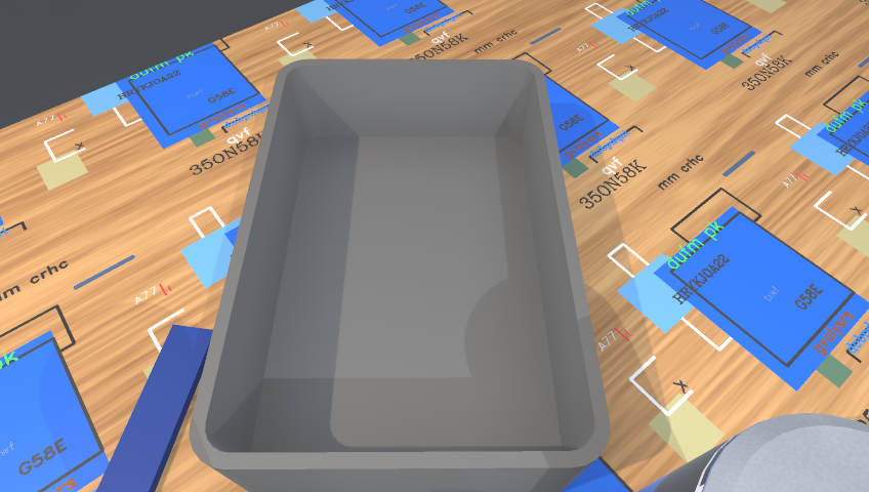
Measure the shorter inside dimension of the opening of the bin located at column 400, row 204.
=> 13.3 cm
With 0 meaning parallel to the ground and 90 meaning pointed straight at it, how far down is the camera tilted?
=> 56°
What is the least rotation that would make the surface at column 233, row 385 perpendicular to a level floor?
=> 0°
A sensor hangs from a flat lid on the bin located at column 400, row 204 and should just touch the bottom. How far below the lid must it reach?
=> 5.3 cm
